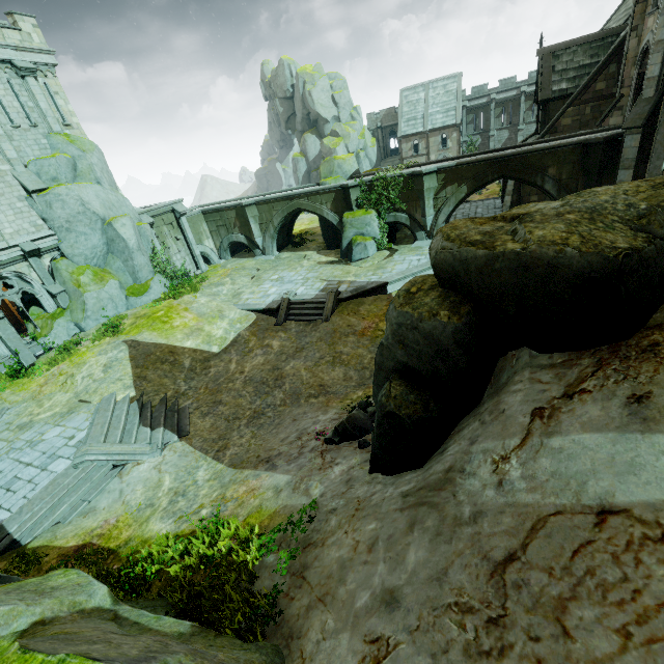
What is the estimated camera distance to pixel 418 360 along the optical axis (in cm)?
520

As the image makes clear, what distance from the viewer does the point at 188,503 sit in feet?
31.5

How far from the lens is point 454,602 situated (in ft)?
10.1

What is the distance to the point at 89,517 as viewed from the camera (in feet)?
33.2

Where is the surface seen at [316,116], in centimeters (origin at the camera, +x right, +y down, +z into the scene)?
(-234, -3352, 5169)

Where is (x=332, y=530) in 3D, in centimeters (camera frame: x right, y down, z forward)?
(1, 320, 536)

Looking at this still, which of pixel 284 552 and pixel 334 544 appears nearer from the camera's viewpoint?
pixel 334 544

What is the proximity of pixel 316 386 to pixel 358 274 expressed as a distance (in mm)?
9651

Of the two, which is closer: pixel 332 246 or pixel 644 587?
pixel 644 587

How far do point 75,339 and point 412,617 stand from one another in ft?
74.9

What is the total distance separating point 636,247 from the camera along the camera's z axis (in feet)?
11.8

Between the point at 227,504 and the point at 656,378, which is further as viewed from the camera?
the point at 227,504

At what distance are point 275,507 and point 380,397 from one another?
408 centimetres

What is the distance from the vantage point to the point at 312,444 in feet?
33.4

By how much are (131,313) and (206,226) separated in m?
13.1

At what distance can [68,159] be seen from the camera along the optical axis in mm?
19531

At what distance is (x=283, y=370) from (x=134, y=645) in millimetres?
12399

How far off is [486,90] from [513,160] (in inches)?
1612

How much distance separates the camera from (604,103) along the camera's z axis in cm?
2275

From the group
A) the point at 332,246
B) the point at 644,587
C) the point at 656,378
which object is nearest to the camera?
the point at 644,587

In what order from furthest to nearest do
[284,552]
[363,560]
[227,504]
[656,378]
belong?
[227,504] → [284,552] → [363,560] → [656,378]

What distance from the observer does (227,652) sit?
12.2 feet

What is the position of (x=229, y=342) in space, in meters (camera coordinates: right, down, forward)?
(-5.65, 0.60, 18.36)
